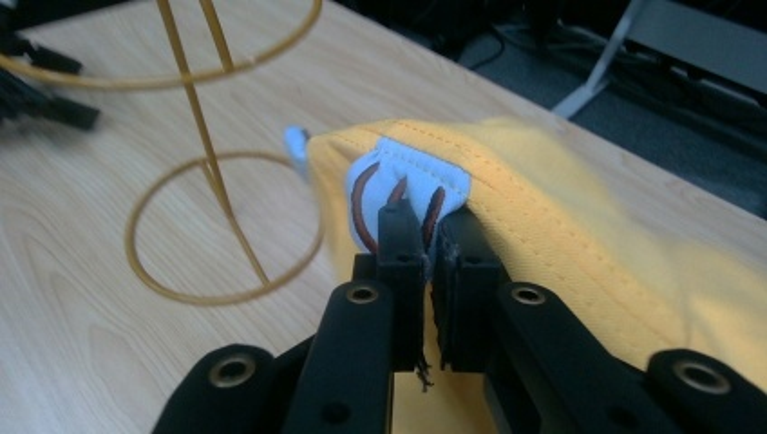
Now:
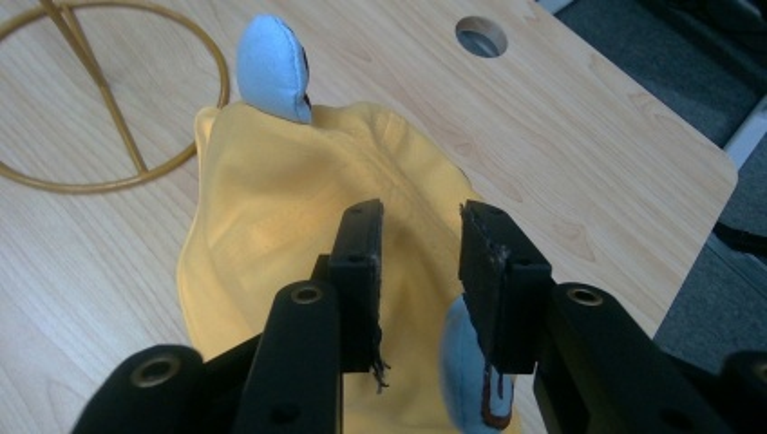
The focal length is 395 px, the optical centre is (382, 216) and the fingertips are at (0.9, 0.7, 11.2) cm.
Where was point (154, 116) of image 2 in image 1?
[271, 237]
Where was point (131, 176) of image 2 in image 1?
[256, 287]
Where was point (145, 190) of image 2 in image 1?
[269, 299]
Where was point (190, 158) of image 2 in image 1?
[303, 268]
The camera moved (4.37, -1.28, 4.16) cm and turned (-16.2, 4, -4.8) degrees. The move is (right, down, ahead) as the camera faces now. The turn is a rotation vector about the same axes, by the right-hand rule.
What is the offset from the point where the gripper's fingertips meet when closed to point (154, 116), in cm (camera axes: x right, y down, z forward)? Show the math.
Match in image 1: (271, 237)
Lens distortion: small
Corrected for the turn = (271, 237) rotated by (16.2, -4, 4.8) degrees = (240, 112)
Parallax in x = 240 - 154 = 86 px
Pixels from centre = 240 - 382 = -142 px
Depth = (focal length × move right - pixels from centre × move ahead) / parallax = (395 × 4.37 - (-142) × 4.16) / 86 = (1726.15 - (-590.72)) / 86 = 2316.87 / 86 = 26.9 cm
Right of the camera ≈ -15.7 cm
Down from the camera ≈ -6.9 cm
Offset = (right, down, depth) - fingertips = (-15.7, -6.9, 26.9) - (0.9, 0.7, 11.2) = (-16.6, -7.6, 15.7) cm
Between the fingers? no
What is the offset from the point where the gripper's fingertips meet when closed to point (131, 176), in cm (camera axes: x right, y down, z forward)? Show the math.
Match in image 1: (256, 287)
Lens distortion: small
Corrected for the turn = (256, 287) rotated by (16.2, -4, 4.8) degrees = (225, 163)
Parallax in x = 225 - 131 = 94 px
Pixels from centre = 225 - 382 = -157 px
Depth = (focal length × move right - pixels from centre × move ahead) / parallax = (395 × 4.37 - (-157) × 4.16) / 94 = (1726.15 - (-653.12)) / 94 = 2379.27 / 94 = 25.3 cm
Right of the camera ≈ -16.3 cm
Down from the camera ≈ -2.6 cm
Offset = (right, down, depth) - fingertips = (-16.3, -2.6, 25.3) - (0.9, 0.7, 11.2) = (-17.2, -3.3, 14.1) cm
Between the fingers? no
